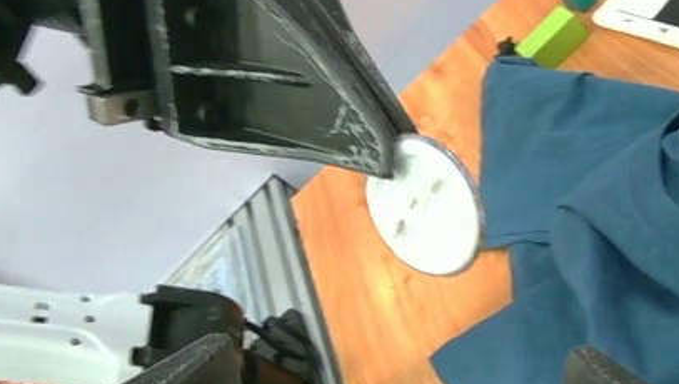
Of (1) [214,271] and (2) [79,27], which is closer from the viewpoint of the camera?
(2) [79,27]

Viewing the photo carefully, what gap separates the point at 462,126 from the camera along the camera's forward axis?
62.8cm

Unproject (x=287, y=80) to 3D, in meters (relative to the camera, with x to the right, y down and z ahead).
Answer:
(-0.014, -0.032, 0.219)

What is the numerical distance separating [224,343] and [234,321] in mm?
382

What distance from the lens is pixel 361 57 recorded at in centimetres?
21.4

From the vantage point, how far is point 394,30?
0.75 m

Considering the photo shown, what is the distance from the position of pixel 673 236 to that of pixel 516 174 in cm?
17.9

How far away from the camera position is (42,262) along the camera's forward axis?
2.685ft

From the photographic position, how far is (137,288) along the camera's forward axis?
2.851 feet

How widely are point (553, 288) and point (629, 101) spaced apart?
0.473 feet

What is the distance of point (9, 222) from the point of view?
0.79 metres

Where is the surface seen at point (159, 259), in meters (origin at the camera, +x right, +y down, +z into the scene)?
(-0.204, 0.080, 0.853)

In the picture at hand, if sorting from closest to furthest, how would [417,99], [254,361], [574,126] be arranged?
1. [574,126]
2. [254,361]
3. [417,99]

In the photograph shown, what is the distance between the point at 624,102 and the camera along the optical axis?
472 millimetres

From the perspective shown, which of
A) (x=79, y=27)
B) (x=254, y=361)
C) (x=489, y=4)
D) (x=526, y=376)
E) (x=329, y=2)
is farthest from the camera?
(x=489, y=4)

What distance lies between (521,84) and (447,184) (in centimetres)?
35.8

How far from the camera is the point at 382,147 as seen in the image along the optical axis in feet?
0.67

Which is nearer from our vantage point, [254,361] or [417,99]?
[254,361]

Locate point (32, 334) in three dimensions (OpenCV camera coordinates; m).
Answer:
(-0.190, 0.090, 0.466)

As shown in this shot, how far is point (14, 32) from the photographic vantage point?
313 mm

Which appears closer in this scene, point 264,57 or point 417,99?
point 264,57

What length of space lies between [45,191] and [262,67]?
0.61 metres

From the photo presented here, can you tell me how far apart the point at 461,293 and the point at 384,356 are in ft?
0.26
